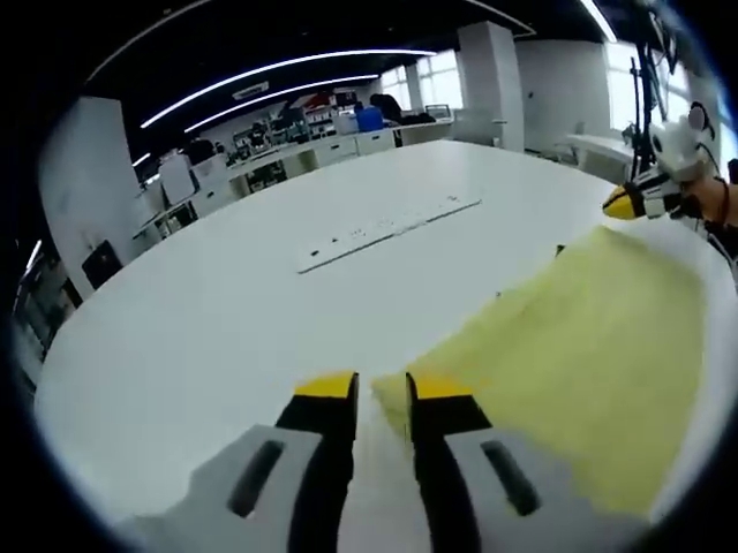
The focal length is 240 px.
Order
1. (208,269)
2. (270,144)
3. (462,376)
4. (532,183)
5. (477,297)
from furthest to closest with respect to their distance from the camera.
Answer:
(270,144)
(532,183)
(208,269)
(477,297)
(462,376)

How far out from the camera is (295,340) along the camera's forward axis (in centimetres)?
19.6

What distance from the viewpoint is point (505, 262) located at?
23.2 cm

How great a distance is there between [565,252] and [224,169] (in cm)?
222.7

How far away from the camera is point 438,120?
2455 mm

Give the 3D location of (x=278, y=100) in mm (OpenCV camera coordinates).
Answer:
(-2671, -4485, 4816)

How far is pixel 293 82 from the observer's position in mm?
4546

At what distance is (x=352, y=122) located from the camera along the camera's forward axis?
2.27m

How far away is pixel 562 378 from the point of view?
0.12m

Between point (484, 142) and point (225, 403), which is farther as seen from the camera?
point (484, 142)

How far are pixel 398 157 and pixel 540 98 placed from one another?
15.399ft

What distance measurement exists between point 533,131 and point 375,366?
533.7 centimetres

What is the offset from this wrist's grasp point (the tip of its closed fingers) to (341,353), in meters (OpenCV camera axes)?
(-0.027, 0.013, 0.056)

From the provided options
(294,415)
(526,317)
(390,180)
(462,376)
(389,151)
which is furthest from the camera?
(389,151)

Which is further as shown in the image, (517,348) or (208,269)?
(208,269)

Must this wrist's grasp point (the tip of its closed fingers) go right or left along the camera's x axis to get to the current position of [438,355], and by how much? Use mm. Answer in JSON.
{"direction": "right", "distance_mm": 43}

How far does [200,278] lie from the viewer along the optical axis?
31.6cm

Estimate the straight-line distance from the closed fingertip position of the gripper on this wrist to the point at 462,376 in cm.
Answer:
6.0

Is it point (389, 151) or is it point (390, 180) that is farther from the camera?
point (389, 151)

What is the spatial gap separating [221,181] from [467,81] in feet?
13.93

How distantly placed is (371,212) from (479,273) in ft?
0.69

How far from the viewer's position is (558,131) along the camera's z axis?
3.01 m

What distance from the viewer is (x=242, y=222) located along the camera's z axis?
478mm

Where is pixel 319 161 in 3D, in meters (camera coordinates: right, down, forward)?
(-0.532, -0.969, 1.954)

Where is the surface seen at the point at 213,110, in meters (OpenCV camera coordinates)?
(-4.097, -3.978, 3.916)

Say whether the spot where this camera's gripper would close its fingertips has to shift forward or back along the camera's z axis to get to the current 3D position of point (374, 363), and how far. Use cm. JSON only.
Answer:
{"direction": "forward", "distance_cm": 4.4}

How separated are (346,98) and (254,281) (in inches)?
207.73
